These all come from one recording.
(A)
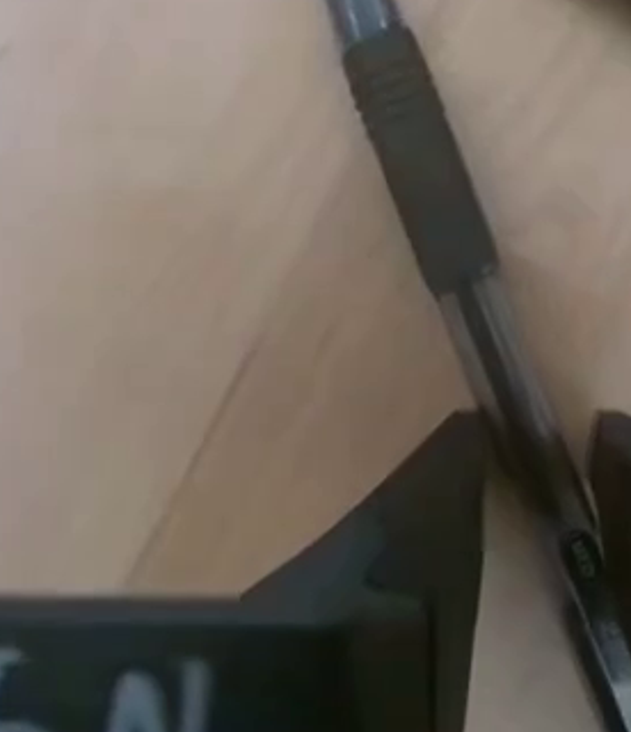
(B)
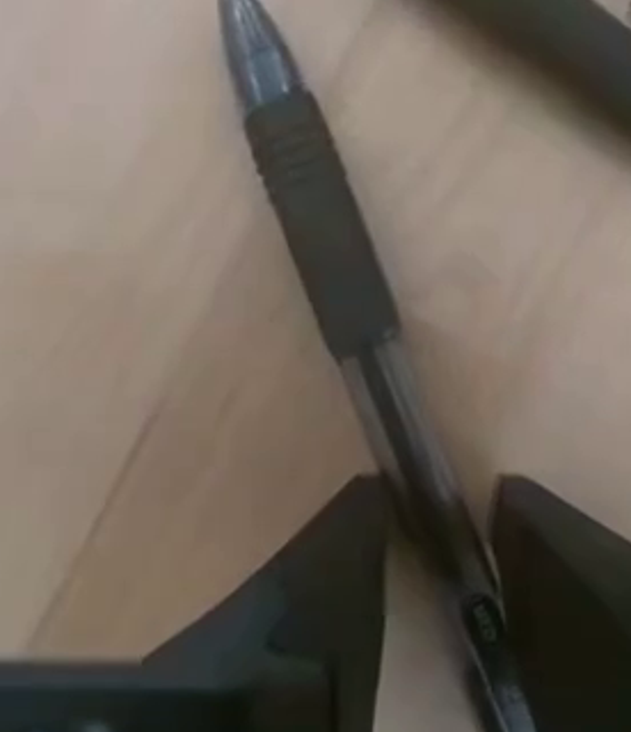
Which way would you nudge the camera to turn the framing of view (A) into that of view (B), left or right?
right

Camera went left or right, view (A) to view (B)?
right

